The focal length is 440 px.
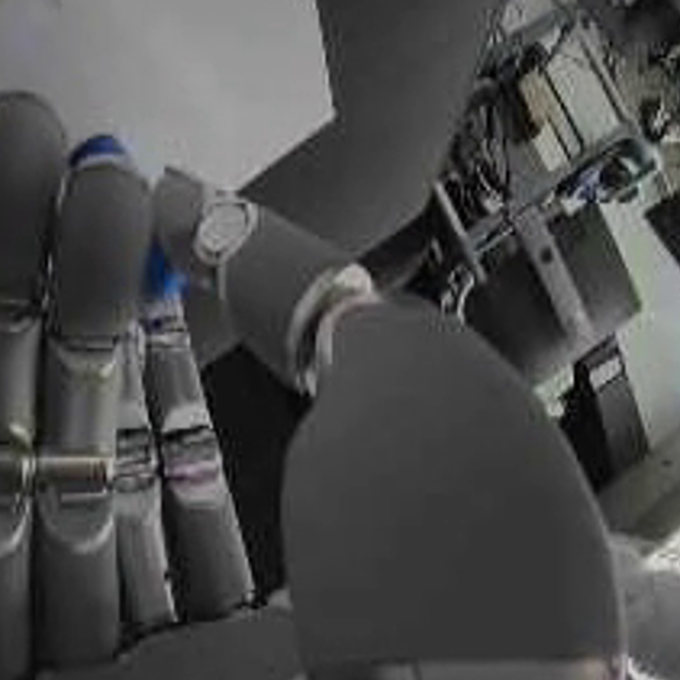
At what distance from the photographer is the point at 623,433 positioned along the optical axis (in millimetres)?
3143

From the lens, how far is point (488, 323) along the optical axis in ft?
4.151

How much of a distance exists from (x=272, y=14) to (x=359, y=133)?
14.5 cm

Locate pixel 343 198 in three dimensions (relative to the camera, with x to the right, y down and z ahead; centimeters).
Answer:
(0.4, -9.5, 35.8)

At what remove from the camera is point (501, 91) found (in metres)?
1.208

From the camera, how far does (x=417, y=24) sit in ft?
0.630

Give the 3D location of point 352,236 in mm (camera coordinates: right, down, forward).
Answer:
(16, -96, 502)

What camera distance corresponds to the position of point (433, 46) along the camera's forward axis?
22.0cm

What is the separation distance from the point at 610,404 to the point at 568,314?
8.557 ft

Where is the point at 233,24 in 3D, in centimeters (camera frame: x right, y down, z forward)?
(-3.0, -7.8, 11.8)

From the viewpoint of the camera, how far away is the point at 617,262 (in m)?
1.171

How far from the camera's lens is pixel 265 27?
12.8 cm

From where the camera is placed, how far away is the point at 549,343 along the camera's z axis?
121.5 cm

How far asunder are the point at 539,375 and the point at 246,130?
1280mm

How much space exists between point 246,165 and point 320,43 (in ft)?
0.217

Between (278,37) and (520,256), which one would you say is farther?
(520,256)

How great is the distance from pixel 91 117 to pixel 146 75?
19mm

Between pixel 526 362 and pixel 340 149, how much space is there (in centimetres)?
114.0

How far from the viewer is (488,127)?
1.275m
